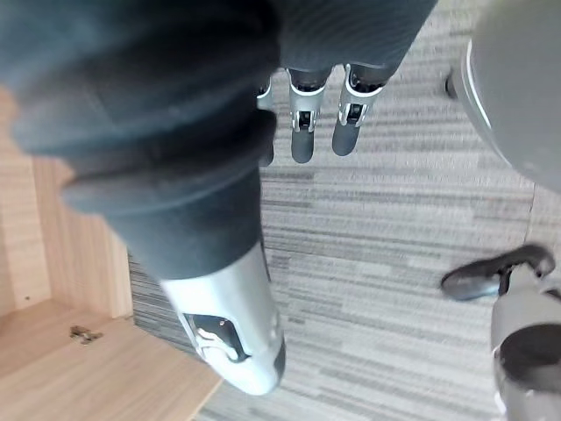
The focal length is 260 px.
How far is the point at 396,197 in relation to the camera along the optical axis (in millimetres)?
567

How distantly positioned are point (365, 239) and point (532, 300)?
0.31 m

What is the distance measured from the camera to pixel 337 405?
705mm

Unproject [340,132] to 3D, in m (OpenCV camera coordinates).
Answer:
(0.041, -0.053, 0.158)

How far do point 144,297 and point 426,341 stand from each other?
0.86 m

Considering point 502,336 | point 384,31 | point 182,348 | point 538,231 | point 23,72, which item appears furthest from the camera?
point 182,348

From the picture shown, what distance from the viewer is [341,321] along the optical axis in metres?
0.66

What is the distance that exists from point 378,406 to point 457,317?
0.31 m

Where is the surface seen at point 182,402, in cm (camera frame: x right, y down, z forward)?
(-22.8, 46.1, 67.3)

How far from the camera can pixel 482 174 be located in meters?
0.50

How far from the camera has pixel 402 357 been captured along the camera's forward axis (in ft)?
2.02

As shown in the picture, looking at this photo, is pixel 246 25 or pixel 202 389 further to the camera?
pixel 202 389

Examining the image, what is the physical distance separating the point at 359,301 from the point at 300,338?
20.1 centimetres

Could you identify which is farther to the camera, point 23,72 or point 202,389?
point 202,389

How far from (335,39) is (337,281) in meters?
0.63

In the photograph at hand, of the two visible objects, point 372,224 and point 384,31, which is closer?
point 384,31

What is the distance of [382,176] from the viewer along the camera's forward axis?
0.57 metres

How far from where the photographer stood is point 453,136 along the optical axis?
1.656ft

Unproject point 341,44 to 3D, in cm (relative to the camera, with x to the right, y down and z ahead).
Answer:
(1.7, -4.3, 6.6)

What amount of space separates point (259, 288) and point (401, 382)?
2.440 feet

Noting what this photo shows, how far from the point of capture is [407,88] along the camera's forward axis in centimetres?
52.1

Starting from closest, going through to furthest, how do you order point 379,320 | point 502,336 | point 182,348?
point 502,336, point 379,320, point 182,348

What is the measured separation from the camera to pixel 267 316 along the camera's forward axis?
0.07 meters
